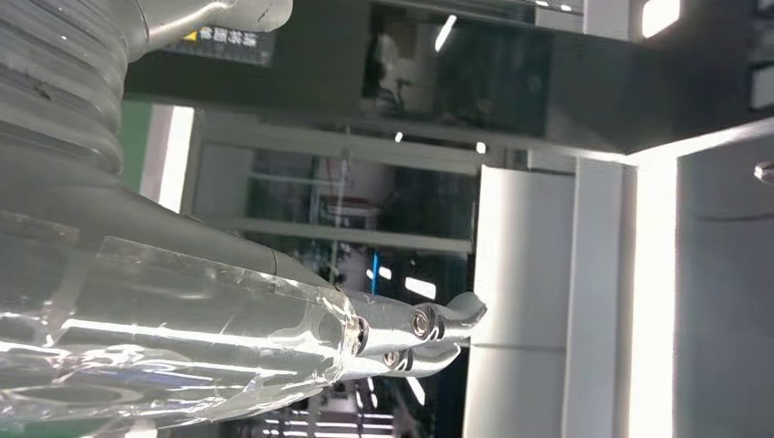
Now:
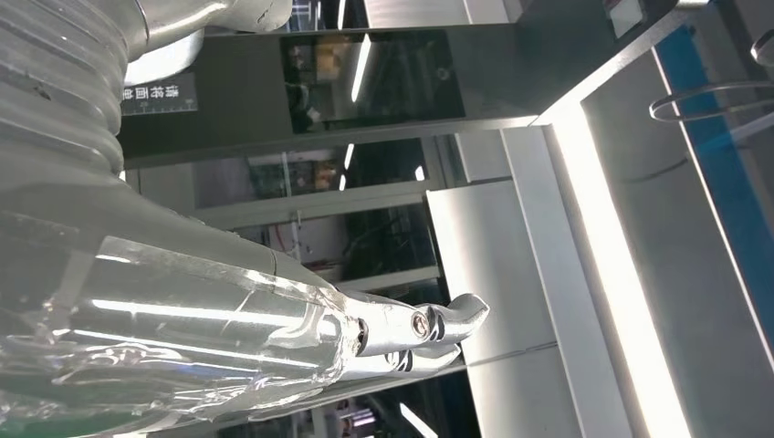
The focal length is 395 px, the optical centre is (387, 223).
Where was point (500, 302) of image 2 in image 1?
[523, 293]
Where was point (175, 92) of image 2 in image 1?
[253, 41]
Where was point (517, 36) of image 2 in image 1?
[633, 60]
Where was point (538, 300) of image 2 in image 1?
[560, 304]
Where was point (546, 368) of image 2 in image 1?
[547, 369]
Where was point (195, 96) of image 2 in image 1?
[272, 51]
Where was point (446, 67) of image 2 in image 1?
[541, 78]
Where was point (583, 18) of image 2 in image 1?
[719, 68]
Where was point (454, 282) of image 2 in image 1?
[483, 263]
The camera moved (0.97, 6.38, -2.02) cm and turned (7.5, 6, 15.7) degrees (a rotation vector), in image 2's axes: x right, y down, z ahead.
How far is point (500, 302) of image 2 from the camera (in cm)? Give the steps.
Same point in image 1: (523, 293)
Lens distortion: small
Without the rotation = (523, 293) rotated by (-7.5, -6, -15.7) degrees = (502, 310)
Parallax in y = 310 - 302 = 8 px, too small to triangulate
Depth: about 297.4 cm
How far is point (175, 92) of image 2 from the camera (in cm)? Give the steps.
Same point in image 1: (253, 41)
Lens distortion: small
Without the rotation = (253, 41) rotated by (-7.5, -6, -15.7) degrees = (174, 141)
Parallax in y = 141 - 92 = 49 px
Pixels from centre = 141 - 223 = -82 px
Depth = (focal length * move down - pixels from centre * move ahead) / parallax = (395 * 6.38 - (-82) * (-2.02)) / 49 = (2520.1 - 165.64) / 49 = 2354.46 / 49 = 48.1 cm
